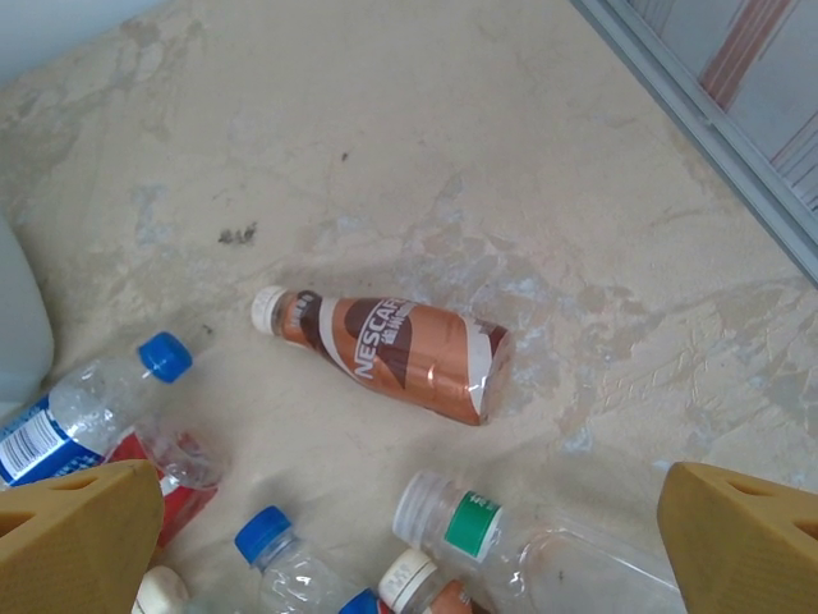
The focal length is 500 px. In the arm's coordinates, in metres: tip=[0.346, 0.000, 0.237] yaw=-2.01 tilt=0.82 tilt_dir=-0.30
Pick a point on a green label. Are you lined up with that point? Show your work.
Green label: pixel (473, 523)
Going straight down, the gripper lands at: (463, 484)
Error right in the image ~ 0.004 m
Error up in the image ~ -0.019 m
Image right, in the arm's axes = (cos(yaw), sin(yaw)) = (cos(-2.01), sin(-2.01)) = (-0.425, -0.905)
Image up, in the arm's axes = (-sin(yaw), cos(yaw)) = (0.905, -0.425)
Move = error right * image right + error up * image up = 0.004 * (-0.425, -0.905) + (-0.019) * (0.905, -0.425) = (-0.019, 0.004) m
Goal = tip + move = (0.346, 0.000) + (-0.019, 0.004) = (0.327, 0.004) m
Length of the move = sqrt((-0.019)**2 + 0.004**2) = 0.019 m
Lined up (within 0.02 m)? 0.019 < 0.02, so yes
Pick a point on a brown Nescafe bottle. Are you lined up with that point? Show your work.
Brown Nescafe bottle: pixel (403, 356)
Going straight down, the gripper lands at: (463, 484)
Error right in the image ~ -0.028 m
Error up in the image ~ 0.065 m
Image right, in the arm's axes = (cos(yaw), sin(yaw)) = (cos(-2.01), sin(-2.01)) = (-0.425, -0.905)
Image up, in the arm's axes = (-sin(yaw), cos(yaw)) = (0.905, -0.425)
Move = error right * image right + error up * image up = -0.028 * (-0.425, -0.905) + 0.065 * (0.905, -0.425) = (0.071, -0.002) m
Goal = tip + move = (0.346, 0.000) + (0.071, -0.002) = (0.417, -0.002) m
Length of the move = sqrt(0.071**2 + (-0.002)**2) = 0.071 m
Lined up (within 0.02 m)? 0.071 >= 0.02, so no
